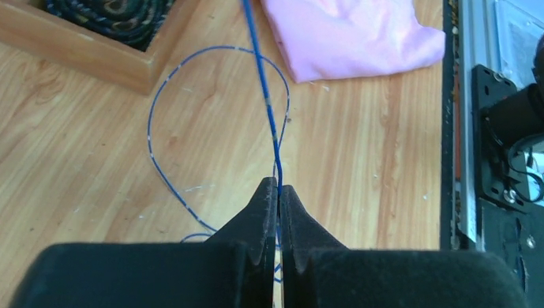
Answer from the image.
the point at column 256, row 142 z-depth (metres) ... 0.298
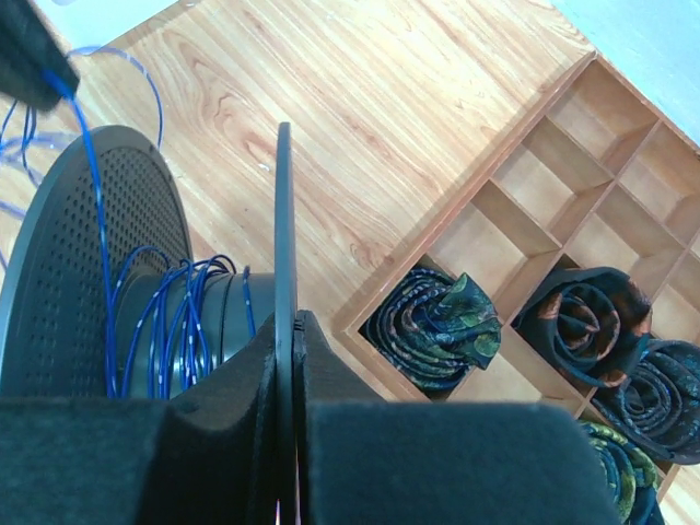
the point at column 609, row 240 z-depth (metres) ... 0.457
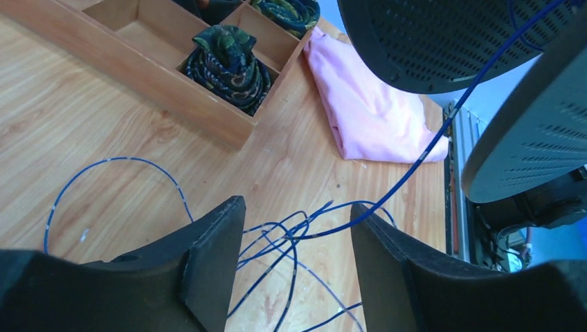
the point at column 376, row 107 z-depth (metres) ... 0.435
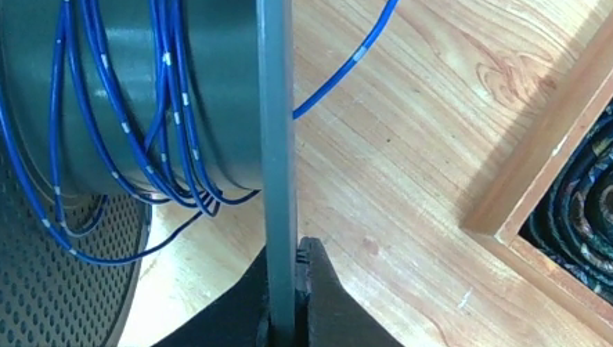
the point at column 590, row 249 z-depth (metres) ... 0.230
